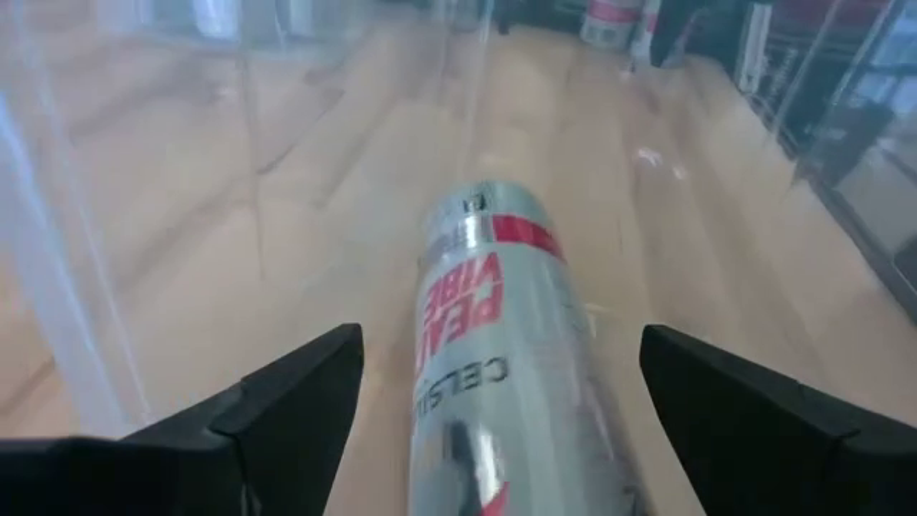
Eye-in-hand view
> Find the offset of the silver can at (480, 357) from the fingertip point, expressed in the gripper frame.
Left: 0.6 cm, then down: 0.5 cm, then forward: 0.2 cm
